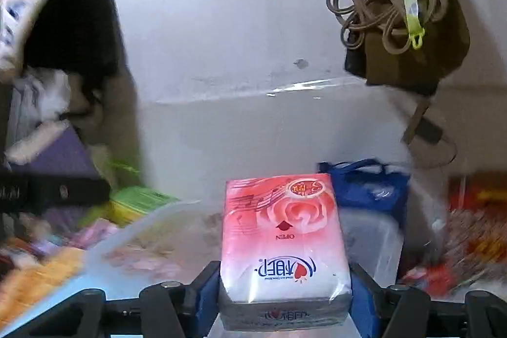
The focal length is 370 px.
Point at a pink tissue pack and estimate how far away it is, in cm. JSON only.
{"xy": [284, 266], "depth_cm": 13.3}
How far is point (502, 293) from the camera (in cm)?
86.0
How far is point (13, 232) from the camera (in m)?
1.378
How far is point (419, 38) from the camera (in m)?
0.598
